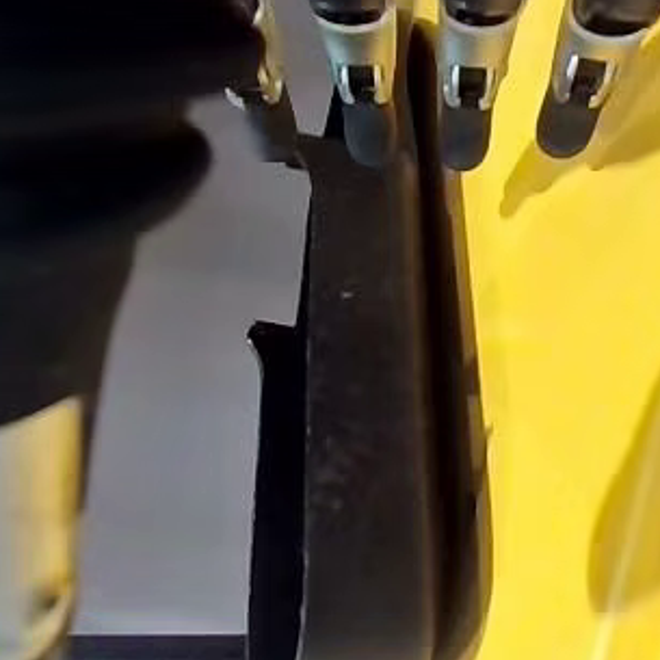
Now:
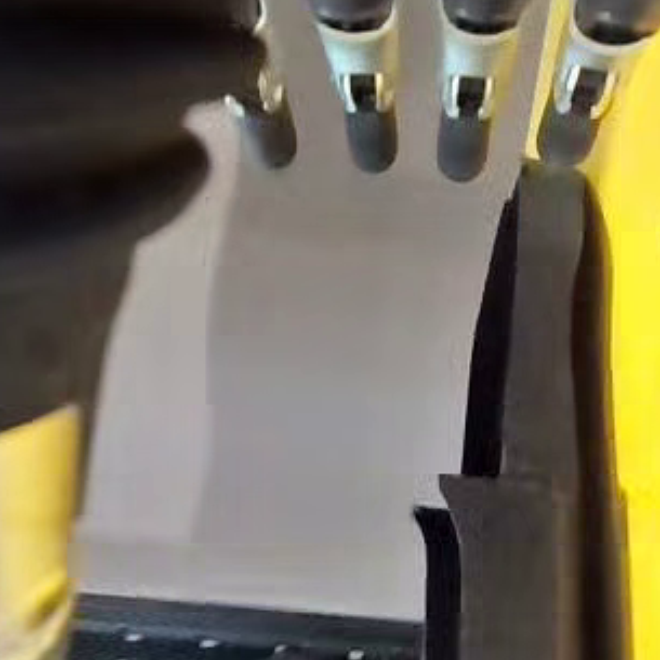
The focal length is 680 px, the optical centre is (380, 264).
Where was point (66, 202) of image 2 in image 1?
on the gripper
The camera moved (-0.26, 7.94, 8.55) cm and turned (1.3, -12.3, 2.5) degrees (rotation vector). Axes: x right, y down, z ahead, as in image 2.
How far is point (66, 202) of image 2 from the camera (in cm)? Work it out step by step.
Match in image 1: it moves with the camera, so can't triangulate
Depth: about 6.1 cm
